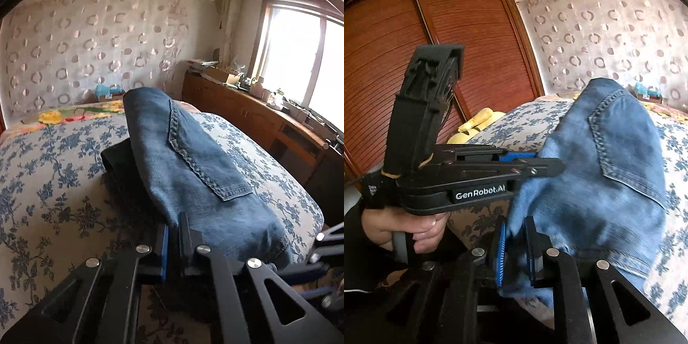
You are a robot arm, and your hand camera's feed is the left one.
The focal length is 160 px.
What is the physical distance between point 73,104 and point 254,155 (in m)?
1.983

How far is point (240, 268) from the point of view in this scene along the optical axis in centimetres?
6.5

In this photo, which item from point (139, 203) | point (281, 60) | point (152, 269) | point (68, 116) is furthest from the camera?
point (281, 60)

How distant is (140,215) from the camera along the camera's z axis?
0.193m

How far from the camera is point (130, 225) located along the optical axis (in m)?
0.183

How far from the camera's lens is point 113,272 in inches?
2.52

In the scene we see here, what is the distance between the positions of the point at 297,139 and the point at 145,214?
1.342 metres

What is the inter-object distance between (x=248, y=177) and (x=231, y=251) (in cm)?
20.3

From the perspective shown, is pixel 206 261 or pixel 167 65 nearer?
pixel 206 261

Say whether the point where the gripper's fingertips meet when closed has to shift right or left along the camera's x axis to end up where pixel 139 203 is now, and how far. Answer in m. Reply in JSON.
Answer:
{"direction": "left", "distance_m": 0.042}

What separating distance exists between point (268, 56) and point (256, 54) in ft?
0.523

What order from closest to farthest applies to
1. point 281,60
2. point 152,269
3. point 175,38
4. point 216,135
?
point 152,269 → point 216,135 → point 281,60 → point 175,38

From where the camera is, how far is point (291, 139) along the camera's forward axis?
1026mm

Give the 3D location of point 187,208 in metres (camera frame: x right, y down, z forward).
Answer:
(0.014, 0.032, 0.140)

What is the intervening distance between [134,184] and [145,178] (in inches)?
2.55

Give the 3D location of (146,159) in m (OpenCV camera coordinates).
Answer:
(-0.023, -0.012, 0.152)

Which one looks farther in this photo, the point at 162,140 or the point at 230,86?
the point at 230,86

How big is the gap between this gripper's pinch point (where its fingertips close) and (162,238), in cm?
4.3

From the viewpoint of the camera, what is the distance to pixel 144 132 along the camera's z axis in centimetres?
16.8

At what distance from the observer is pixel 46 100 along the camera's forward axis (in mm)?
1344

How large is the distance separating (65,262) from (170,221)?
0.130 metres

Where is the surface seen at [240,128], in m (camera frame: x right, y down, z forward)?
(0.665, -0.432, 1.452)

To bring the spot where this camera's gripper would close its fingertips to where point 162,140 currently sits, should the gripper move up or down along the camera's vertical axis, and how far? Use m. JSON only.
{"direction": "up", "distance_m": 0.072}

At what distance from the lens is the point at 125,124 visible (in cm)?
36.5

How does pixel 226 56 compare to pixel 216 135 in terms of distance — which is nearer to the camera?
pixel 216 135

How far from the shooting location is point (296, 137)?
999 millimetres

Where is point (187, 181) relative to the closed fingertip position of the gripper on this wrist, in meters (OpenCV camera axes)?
(0.014, -0.031, 0.026)
